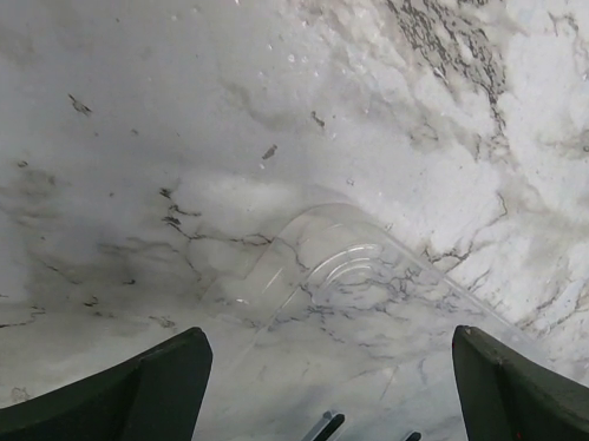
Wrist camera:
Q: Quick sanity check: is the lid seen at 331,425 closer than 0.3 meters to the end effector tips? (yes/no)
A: Yes
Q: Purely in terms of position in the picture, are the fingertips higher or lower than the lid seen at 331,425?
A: Higher
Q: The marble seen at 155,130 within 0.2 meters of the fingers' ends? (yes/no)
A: Yes
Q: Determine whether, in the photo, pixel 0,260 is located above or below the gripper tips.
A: Above
